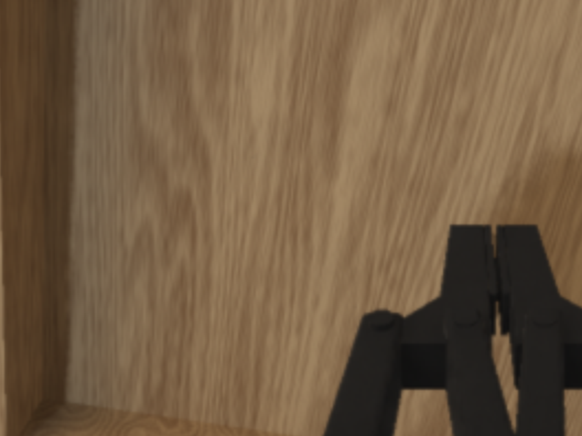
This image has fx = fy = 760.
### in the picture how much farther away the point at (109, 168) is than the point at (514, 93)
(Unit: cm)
~3.8cm

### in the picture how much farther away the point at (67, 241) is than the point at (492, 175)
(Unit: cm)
~3.9cm

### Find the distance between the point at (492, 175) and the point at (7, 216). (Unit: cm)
~14.8cm

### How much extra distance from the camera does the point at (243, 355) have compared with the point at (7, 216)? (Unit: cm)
~4.6cm

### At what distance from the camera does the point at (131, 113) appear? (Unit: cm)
~25.3cm

